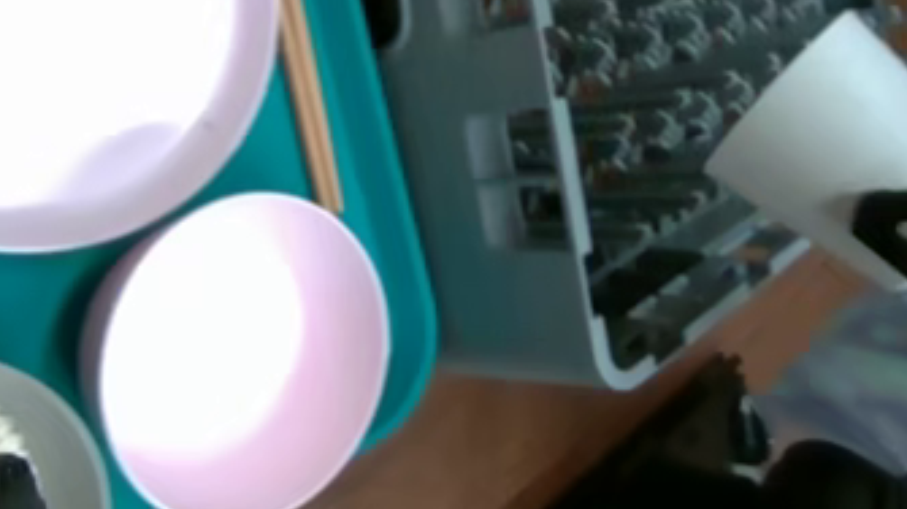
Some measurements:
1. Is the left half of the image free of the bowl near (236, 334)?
no
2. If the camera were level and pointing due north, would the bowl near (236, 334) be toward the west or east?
west
